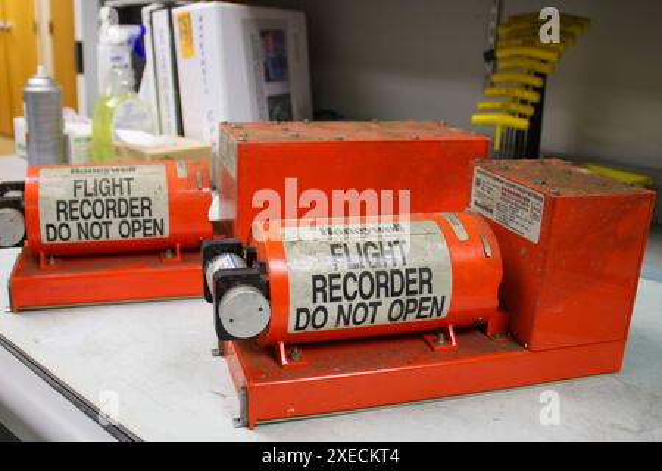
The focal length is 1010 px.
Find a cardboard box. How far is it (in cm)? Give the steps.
Pixel: (165, 152)
Edges: (115, 153), (211, 150)
Size in pixels = sqrt((211 - 115)**2 + (153 - 150)**2) = 96 px
Physical size ~ 13.7 cm
Distance = focal length * physical size / size in pixels = 1010 * 13.7 / 96 = 144.1 cm
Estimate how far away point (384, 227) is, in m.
0.927
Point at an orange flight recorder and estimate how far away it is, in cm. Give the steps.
Pixel: (433, 293)
Edges: (221, 337), (645, 245)
Size in pixels = sqrt((645 - 221)**2 + (337 - 245)**2) = 434 px
Physical size ~ 39.4 cm
Distance = focal length * physical size / size in pixels = 1010 * 39.4 / 434 = 91.7 cm
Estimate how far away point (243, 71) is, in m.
1.486
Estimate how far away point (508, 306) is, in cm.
96.5
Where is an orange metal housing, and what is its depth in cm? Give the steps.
Pixel: (534, 296)
Edges: (249, 426), (646, 231)
Size in pixels = sqrt((646 - 249)**2 + (426 - 231)**2) = 442 px
Physical size ~ 40.4 cm
Distance = focal length * physical size / size in pixels = 1010 * 40.4 / 442 = 92.3 cm
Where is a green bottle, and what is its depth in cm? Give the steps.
Pixel: (118, 114)
Edges: (102, 162), (131, 69)
Size in pixels = sqrt((131 - 102)**2 + (162 - 69)**2) = 97 px
Physical size ~ 14.5 cm
Distance = focal length * physical size / size in pixels = 1010 * 14.5 / 97 = 151.0 cm
